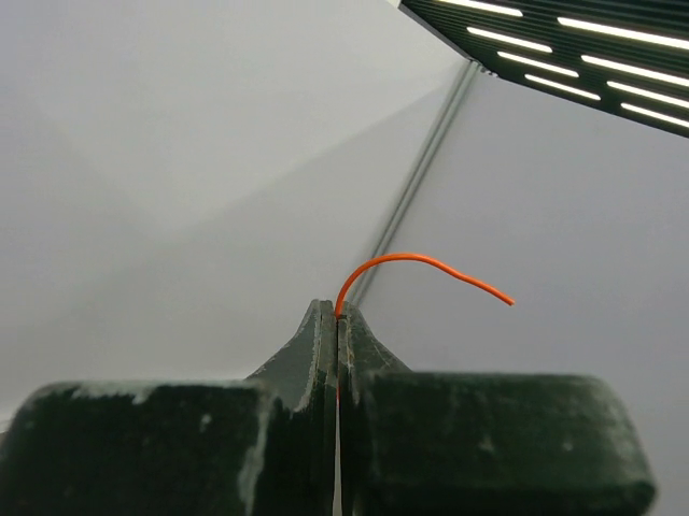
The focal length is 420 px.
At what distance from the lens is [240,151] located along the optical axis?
77.4 centimetres

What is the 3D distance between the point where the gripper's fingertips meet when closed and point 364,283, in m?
1.041

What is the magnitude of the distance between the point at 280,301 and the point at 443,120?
0.605 metres

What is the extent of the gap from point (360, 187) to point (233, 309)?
411mm

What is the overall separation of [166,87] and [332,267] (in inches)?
23.31

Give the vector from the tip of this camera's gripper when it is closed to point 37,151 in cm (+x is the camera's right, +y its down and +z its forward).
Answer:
(-42.7, -17.1, 43.3)

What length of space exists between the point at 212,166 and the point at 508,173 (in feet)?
2.049

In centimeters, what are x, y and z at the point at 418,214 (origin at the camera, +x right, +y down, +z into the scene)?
(18.8, -11.9, 109.4)

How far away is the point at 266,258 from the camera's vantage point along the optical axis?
95.0 centimetres

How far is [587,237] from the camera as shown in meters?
0.810

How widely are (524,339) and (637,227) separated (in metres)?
0.299

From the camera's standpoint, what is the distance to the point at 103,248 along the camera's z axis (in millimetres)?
713

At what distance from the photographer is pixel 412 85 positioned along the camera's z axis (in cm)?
94.5

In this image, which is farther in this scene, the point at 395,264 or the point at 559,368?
the point at 395,264

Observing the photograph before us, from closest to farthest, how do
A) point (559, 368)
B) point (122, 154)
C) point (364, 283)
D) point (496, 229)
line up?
1. point (122, 154)
2. point (559, 368)
3. point (496, 229)
4. point (364, 283)

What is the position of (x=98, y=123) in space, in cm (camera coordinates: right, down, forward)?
(-36.0, -20.0, 60.9)

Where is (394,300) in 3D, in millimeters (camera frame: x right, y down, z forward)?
(130, 107, 1125)

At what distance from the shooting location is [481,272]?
958 mm

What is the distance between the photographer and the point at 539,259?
0.870 m

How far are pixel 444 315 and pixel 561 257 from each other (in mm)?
298

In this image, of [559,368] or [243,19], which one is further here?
[559,368]

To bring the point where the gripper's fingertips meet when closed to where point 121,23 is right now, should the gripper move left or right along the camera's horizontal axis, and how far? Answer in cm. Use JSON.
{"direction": "left", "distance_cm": 29.9}

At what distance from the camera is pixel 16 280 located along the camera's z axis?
65.4 centimetres

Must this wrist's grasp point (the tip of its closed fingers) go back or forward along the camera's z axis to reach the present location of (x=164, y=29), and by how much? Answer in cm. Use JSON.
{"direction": "forward", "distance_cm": 44.8}

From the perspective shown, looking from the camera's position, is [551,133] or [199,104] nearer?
[199,104]

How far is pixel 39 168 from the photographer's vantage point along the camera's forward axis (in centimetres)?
59.5

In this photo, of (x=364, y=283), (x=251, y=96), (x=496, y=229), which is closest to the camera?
(x=251, y=96)
